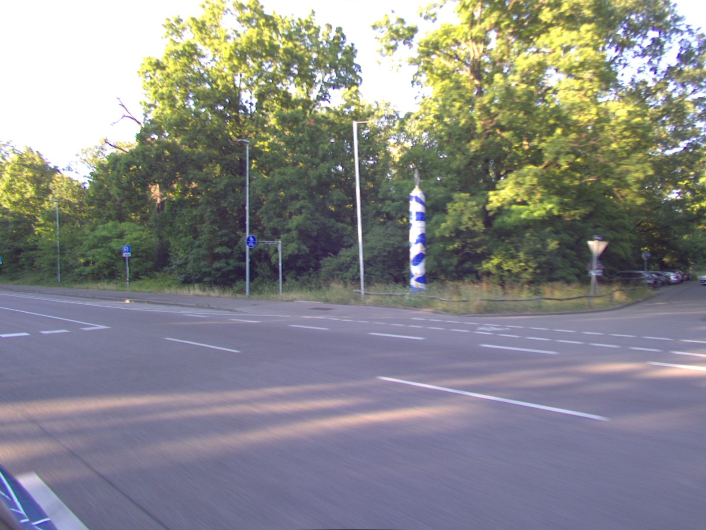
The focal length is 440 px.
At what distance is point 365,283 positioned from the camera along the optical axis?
22.8 meters

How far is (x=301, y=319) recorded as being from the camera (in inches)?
614

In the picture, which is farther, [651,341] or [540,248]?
[540,248]

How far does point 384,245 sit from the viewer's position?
22148 mm

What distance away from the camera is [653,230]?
49525 mm

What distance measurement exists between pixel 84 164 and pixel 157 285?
46.1 m

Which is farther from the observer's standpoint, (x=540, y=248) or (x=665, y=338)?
(x=540, y=248)

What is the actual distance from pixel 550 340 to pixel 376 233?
14.3 meters

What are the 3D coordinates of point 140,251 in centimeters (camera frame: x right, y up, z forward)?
(-1836, 117, 3804)

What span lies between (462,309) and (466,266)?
720 cm

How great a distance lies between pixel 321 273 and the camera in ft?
82.3

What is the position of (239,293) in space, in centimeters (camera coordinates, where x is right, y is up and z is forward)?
(-710, -173, 2751)

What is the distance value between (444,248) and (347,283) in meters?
5.44

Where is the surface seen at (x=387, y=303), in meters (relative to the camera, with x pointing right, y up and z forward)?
(1.42, -1.51, 17.98)

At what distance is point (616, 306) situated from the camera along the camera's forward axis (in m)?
19.0

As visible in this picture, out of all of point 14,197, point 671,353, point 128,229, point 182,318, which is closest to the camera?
point 671,353

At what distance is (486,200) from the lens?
21.3 metres

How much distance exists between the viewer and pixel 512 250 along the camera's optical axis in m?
20.7

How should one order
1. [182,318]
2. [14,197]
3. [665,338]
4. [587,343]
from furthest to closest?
[14,197], [182,318], [665,338], [587,343]

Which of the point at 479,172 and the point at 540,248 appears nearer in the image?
the point at 540,248

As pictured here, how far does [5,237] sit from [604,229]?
6419cm

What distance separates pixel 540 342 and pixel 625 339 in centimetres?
215

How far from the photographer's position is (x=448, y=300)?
656 inches
